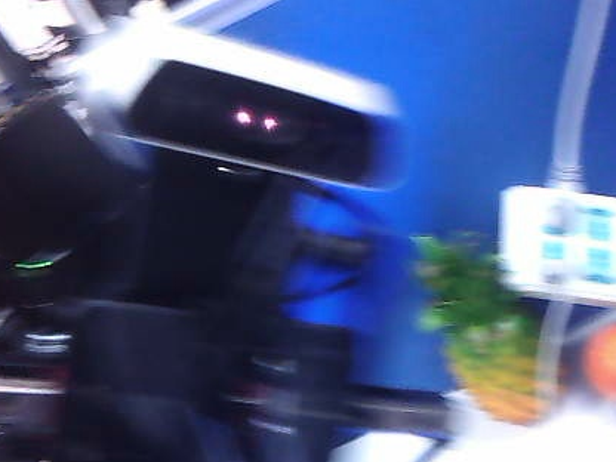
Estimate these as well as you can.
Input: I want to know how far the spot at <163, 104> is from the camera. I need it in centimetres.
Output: 15.8 centimetres or so.
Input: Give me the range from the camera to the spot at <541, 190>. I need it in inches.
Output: Roughly 23.4 inches from the viewpoint.
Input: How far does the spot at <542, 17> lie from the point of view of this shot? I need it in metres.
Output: Roughly 0.530 metres from the viewpoint.
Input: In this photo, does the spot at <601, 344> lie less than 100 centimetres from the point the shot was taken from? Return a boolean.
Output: true
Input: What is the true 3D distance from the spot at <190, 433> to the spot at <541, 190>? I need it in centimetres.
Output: approx 51.4 centimetres
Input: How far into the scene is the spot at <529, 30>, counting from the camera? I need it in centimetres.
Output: The camera is 53.2 centimetres from the spot at <529, 30>.
